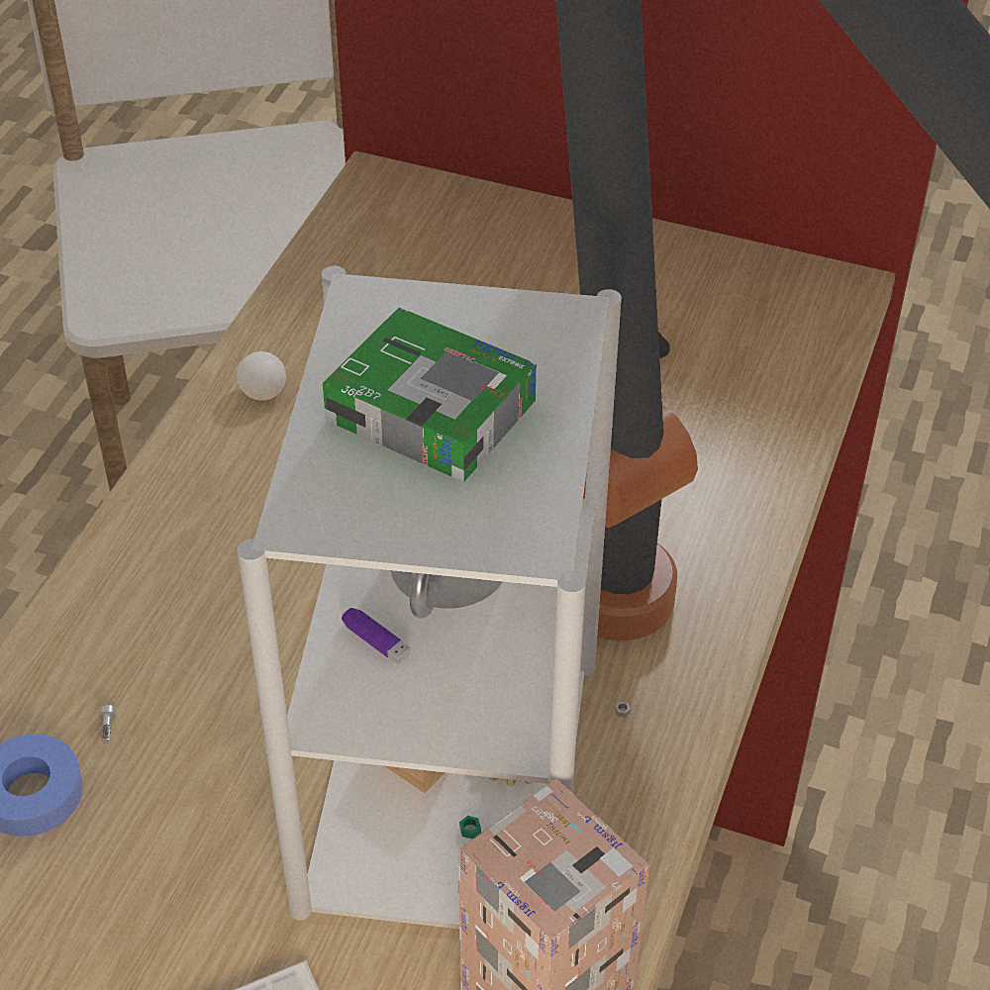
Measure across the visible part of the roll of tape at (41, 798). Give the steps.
Physical size: about 7.0 cm
Opposite edges: (41, 735), (41, 833)
Size in pixels = 833 - 735 = 98 px
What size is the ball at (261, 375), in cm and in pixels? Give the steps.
Physical size: about 3.9 cm
Opposite edges: (261, 351), (261, 400)
Size in pixels = 400 - 351 = 49 px
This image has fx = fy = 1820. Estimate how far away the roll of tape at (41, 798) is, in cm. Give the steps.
Depth = focal length * physical size / size in pixels = 1820 * 7.0 / 98 = 130.0 cm
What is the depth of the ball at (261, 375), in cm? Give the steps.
Depth = focal length * physical size / size in pixels = 1820 * 3.9 / 49 = 144.9 cm
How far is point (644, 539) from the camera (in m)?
1.272
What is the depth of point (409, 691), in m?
1.071
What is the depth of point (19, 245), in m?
3.101
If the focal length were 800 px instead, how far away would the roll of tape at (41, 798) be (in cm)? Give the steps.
Depth = focal length * physical size / size in pixels = 800 * 7.0 / 98 = 57.1 cm
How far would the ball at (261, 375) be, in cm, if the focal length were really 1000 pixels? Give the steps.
Depth = focal length * physical size / size in pixels = 1000 * 3.9 / 49 = 79.6 cm
